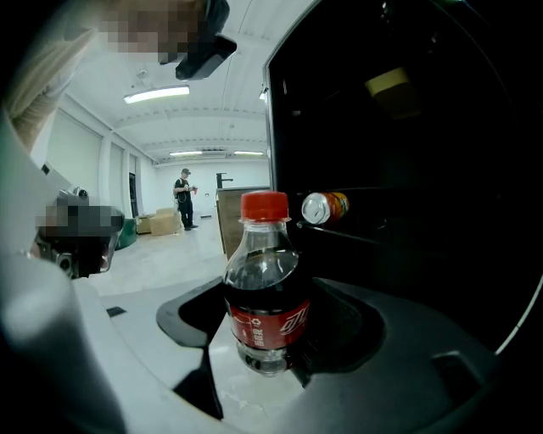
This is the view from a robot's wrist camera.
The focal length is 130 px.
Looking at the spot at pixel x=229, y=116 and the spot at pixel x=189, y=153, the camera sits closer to the spot at pixel x=229, y=116.
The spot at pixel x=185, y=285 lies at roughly 94 cm from the camera.
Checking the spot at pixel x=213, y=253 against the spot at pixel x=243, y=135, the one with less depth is the spot at pixel x=213, y=253.
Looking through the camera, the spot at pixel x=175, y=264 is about 130 cm away.
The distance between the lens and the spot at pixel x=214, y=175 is 556 cm.
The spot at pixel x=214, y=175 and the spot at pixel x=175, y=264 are 514 cm apart.
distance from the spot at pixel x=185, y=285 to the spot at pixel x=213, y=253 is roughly 75 cm
